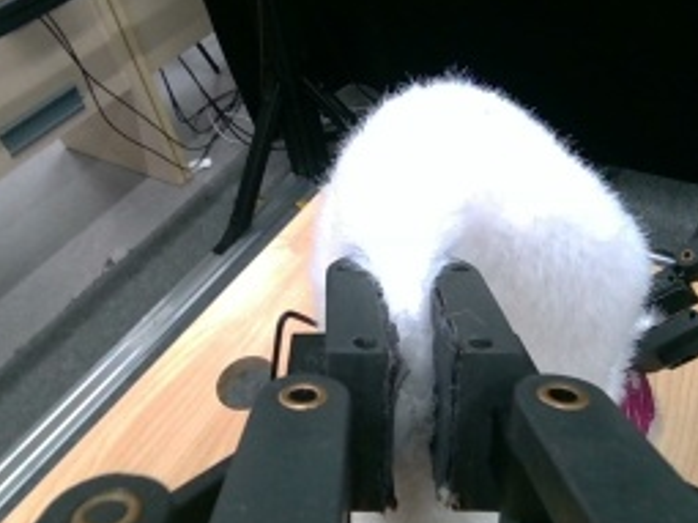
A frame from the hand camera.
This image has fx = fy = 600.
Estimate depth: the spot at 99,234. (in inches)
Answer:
approx. 62.0 inches
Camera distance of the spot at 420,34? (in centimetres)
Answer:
approx. 137.5 centimetres
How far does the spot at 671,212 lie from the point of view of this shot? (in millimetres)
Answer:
approx. 1366 millimetres
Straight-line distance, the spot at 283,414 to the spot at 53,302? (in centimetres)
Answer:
approx. 152.7 centimetres
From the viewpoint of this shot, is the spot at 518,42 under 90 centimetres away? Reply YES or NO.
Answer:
NO
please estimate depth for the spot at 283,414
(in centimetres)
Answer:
approx. 6.8 centimetres
